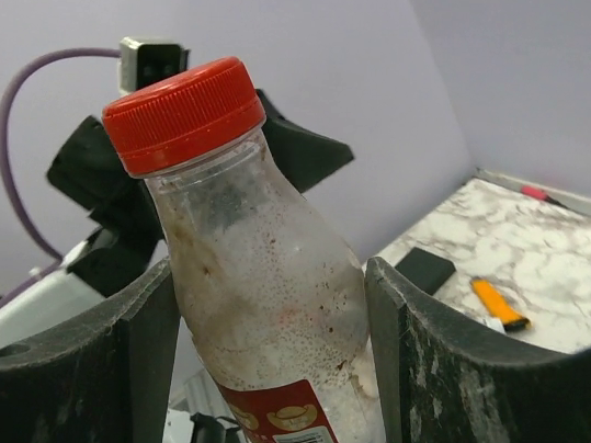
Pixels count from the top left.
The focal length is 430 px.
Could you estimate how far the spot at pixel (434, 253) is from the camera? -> From the viewpoint of this photo, the spot at pixel (434, 253) is 865 mm away.
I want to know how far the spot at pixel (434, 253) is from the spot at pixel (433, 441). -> The direct distance between the spot at pixel (434, 253) and the spot at pixel (433, 441) works out to 824 mm.
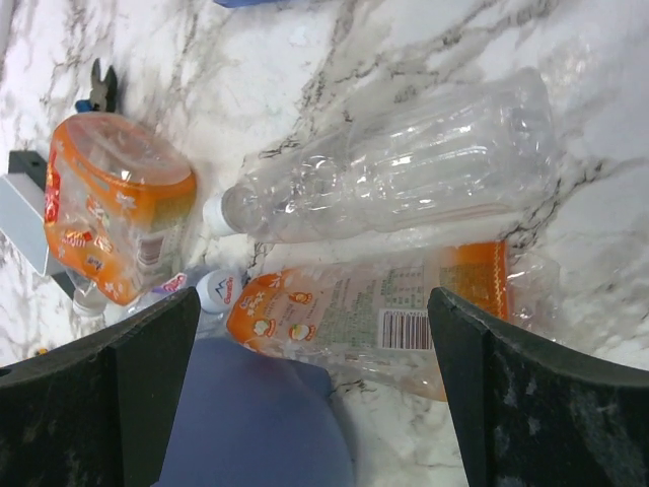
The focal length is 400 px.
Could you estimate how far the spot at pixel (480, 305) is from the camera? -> From the viewpoint of this photo, the spot at pixel (480, 305) is 205 mm away.
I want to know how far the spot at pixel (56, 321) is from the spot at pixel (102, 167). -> The direct distance between the spot at pixel (56, 321) and the spot at pixel (102, 167) works out to 345 mm.
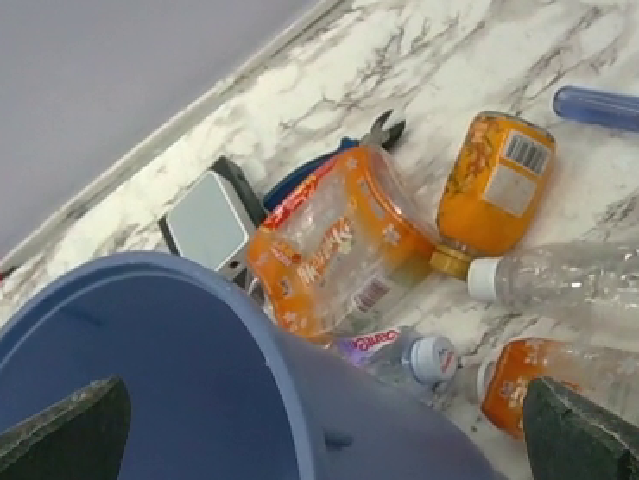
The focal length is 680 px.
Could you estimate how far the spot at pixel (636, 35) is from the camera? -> From the viewpoint of this photo, the spot at pixel (636, 35) is 500 mm away.
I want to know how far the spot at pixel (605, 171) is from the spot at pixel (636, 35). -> The direct distance between the spot at pixel (605, 171) and the spot at pixel (636, 35) works out to 109 mm.
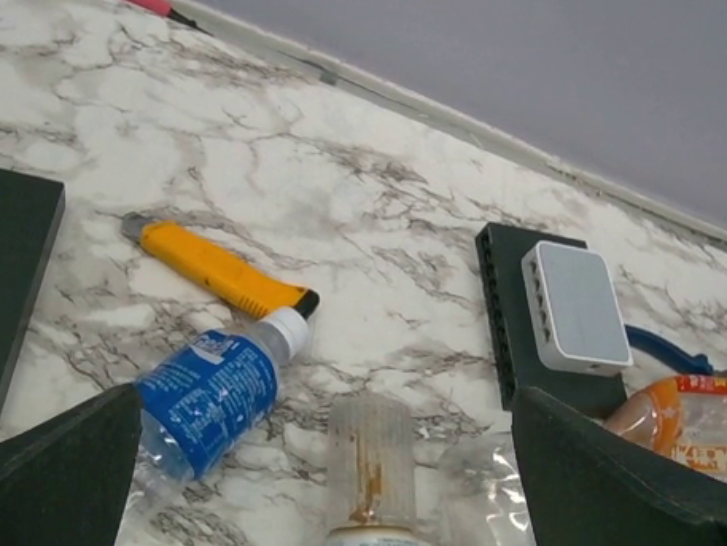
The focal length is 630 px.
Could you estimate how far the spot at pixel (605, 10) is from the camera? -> From the viewpoint of this photo, the spot at pixel (605, 10) is 544 mm away.
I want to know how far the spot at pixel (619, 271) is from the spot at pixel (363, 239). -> The direct distance between the spot at pixel (619, 271) and the spot at pixel (363, 239) works out to 261 mm.
